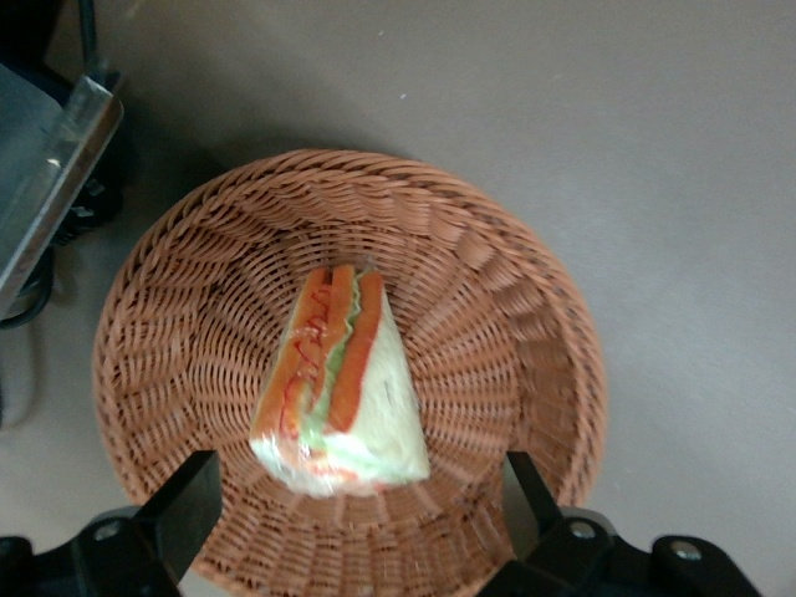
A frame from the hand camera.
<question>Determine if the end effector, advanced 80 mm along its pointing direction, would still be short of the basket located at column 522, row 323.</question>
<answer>yes</answer>
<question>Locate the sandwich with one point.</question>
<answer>column 342, row 384</answer>
